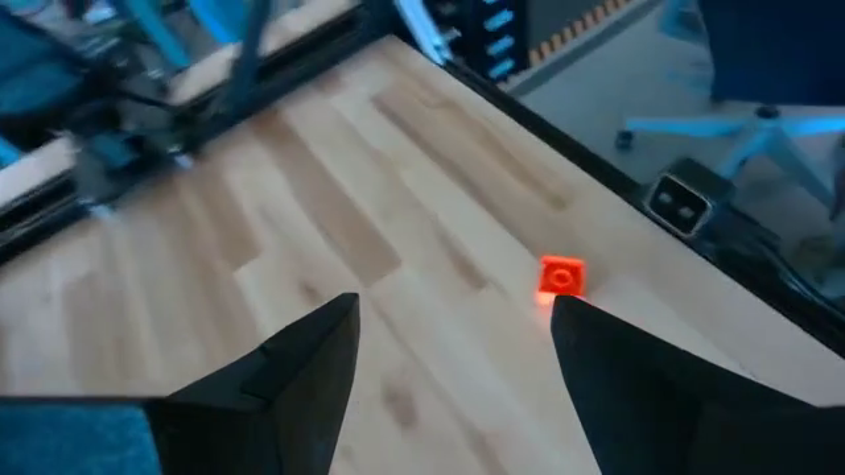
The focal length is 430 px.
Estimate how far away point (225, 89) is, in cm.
50.2
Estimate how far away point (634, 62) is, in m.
1.603
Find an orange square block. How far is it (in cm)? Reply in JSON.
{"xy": [561, 269], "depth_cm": 31.7}
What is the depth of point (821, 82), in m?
0.776
